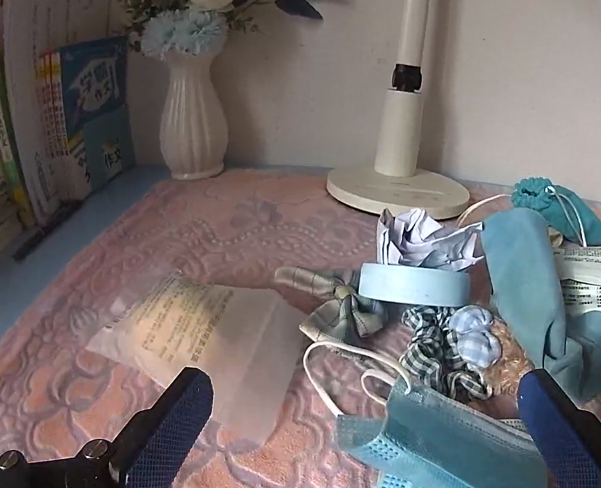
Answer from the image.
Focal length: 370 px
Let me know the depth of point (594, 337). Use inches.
6.4 inches
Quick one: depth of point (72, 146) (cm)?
40.2 centimetres
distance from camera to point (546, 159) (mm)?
433 millimetres
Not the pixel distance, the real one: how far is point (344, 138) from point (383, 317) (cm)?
32.7 centimetres
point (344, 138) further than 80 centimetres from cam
No
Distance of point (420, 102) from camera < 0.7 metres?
Yes
